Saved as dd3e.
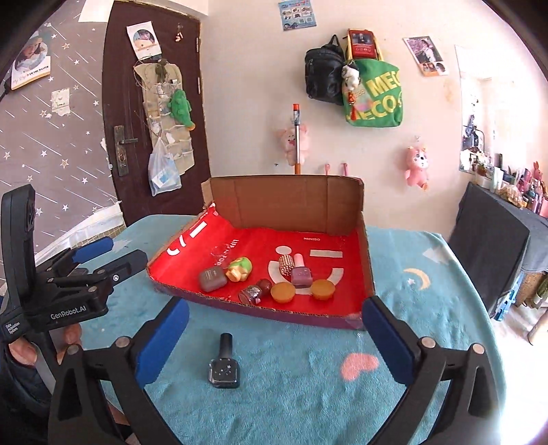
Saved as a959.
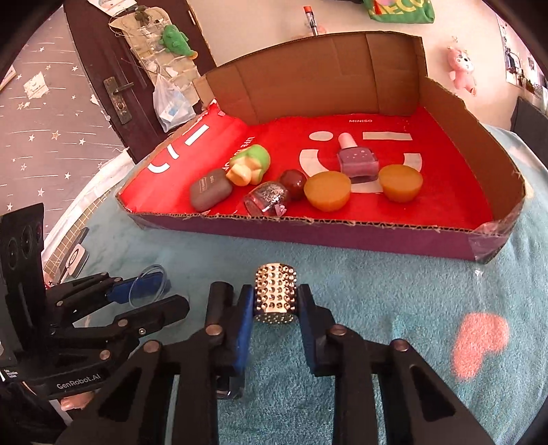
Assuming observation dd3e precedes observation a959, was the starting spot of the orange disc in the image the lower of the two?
yes

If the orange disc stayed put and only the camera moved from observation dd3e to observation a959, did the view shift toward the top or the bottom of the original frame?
the bottom

